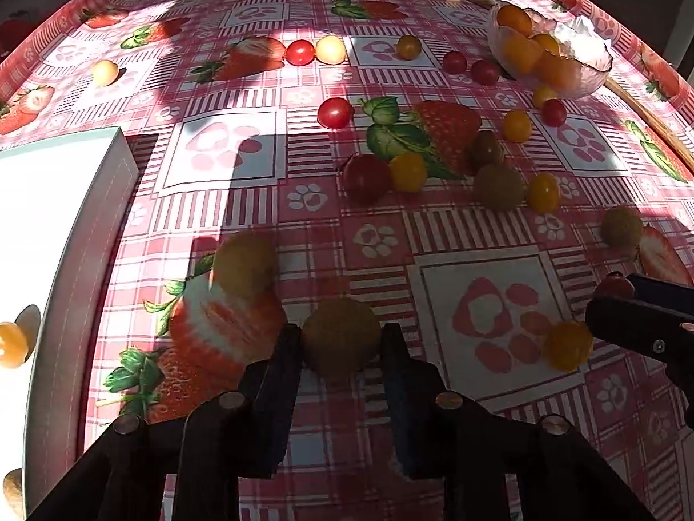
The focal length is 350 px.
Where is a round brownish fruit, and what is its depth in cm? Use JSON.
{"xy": [244, 261], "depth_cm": 12.9}
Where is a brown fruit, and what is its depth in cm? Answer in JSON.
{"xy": [342, 333], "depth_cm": 10.8}
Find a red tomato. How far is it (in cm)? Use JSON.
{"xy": [301, 51], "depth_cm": 23.8}
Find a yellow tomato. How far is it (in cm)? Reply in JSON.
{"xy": [567, 343], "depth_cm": 11.7}
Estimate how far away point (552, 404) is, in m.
0.114
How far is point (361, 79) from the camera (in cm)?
23.7
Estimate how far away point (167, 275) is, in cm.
14.3
